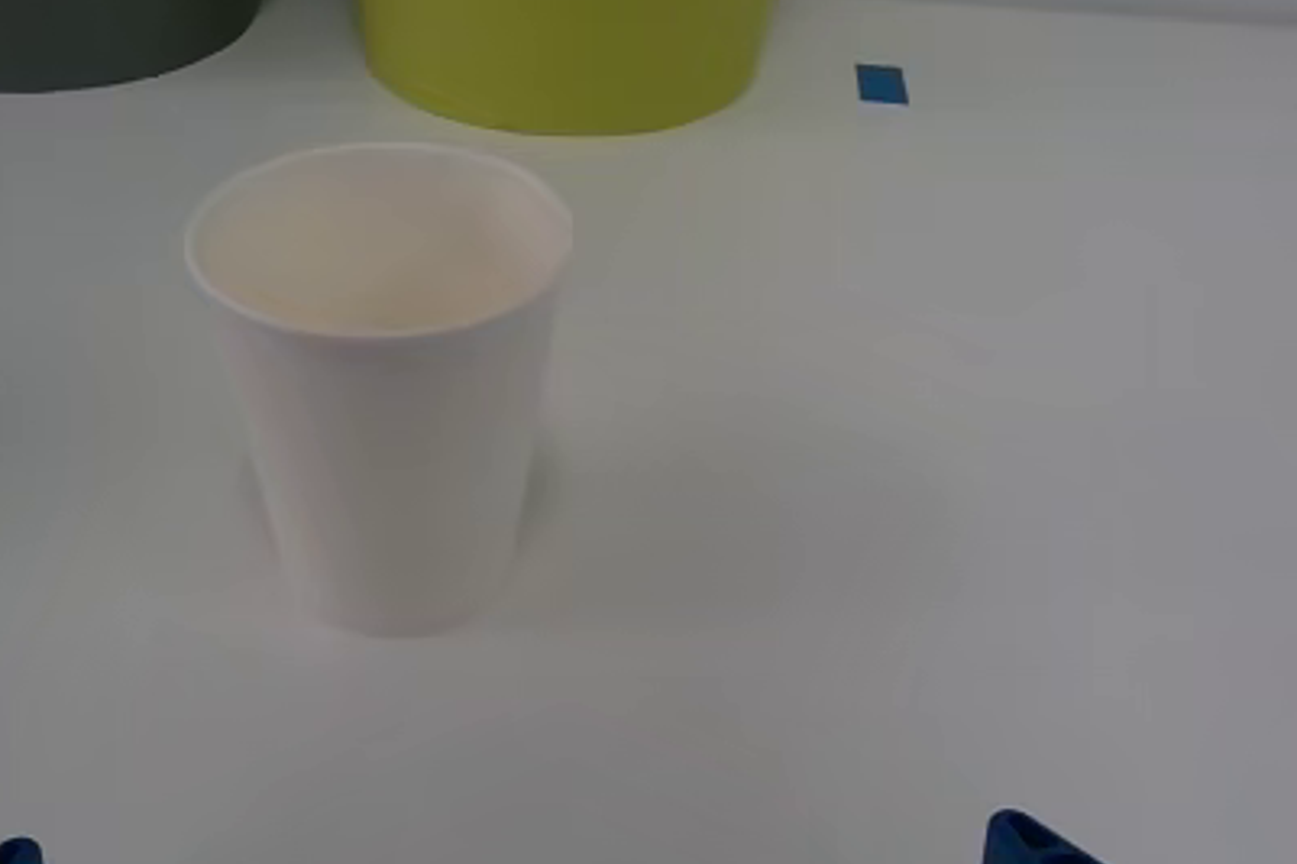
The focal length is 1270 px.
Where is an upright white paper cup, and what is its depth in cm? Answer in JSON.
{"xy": [380, 380], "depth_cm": 21.2}
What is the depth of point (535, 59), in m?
0.438
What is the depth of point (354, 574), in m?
0.255
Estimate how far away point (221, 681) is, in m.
0.257
